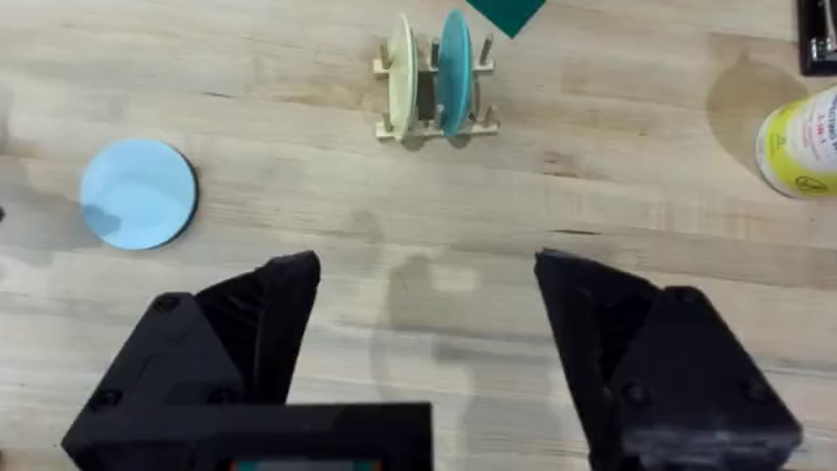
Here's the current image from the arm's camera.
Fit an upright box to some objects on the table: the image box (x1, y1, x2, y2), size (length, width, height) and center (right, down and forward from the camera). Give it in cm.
light blue round disc: [437, 10, 472, 136]; [10.5, 2.2, 10.9]; [3.1, -14.6, 45.7] cm

